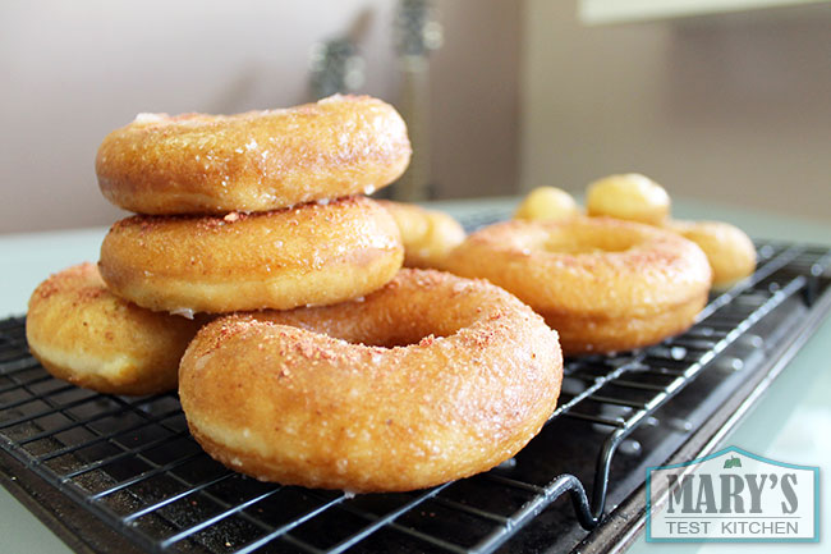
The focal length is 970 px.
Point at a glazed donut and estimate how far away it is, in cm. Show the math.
Position in the image: (375, 388)
Opposite edges: (183, 407), (559, 365)
Span in the image = √((559 − 183)² + (407 − 365)²) = 378 px
Real span ≈ 9.3 cm
Distance = focal length × real span / span in the image = 970 × 9.3 / 378 = 23.9 cm
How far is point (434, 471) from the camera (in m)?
0.230
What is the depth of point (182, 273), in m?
0.269
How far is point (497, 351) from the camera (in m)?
0.247
